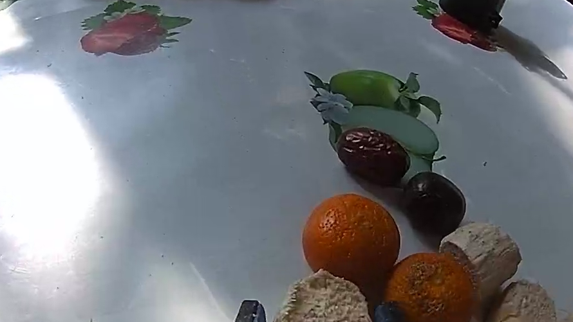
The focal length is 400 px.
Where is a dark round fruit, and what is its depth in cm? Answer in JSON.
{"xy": [434, 201], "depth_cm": 15.1}
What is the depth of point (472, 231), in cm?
13.7
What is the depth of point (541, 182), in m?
0.198
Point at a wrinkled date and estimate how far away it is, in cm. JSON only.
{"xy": [373, 156], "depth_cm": 16.1}
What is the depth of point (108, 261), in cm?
12.8
